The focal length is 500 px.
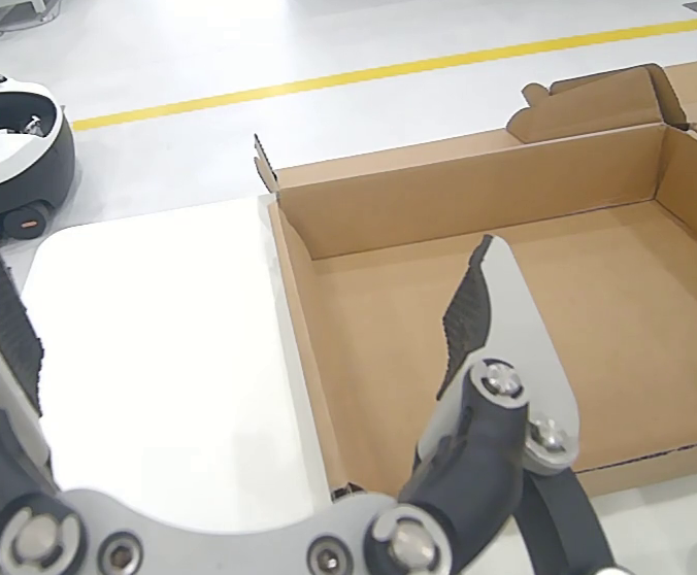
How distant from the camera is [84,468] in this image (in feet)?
0.99

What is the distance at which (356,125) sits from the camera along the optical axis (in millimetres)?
1773

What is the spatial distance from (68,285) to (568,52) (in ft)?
7.28

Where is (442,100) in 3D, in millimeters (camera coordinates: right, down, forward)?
(348, -684, 1860)

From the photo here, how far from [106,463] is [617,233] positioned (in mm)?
410

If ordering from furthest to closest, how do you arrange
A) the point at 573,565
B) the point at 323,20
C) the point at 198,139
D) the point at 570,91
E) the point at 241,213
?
the point at 323,20 > the point at 198,139 > the point at 570,91 > the point at 241,213 > the point at 573,565

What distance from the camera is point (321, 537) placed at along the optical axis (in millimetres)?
67

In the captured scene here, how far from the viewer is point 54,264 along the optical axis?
0.41m

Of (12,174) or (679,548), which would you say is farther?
(12,174)

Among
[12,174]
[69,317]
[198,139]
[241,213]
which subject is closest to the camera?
[69,317]

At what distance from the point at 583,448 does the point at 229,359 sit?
0.716ft

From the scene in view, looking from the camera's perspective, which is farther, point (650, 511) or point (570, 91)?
point (570, 91)

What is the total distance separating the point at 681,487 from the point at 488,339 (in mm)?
269

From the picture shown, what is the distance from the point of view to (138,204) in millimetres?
1505

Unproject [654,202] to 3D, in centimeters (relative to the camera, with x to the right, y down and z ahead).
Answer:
(24.4, -7.1, 45.3)

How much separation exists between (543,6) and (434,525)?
2783 mm

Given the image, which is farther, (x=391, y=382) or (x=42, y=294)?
(x=42, y=294)

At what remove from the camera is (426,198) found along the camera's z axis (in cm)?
41.0

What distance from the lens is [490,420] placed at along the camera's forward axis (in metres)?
0.09

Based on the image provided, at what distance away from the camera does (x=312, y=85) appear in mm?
1953

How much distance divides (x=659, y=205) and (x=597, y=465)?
0.798 feet

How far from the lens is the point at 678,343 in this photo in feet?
1.20

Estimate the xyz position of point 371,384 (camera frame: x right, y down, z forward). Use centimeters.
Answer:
(1.3, 6.2, 34.2)
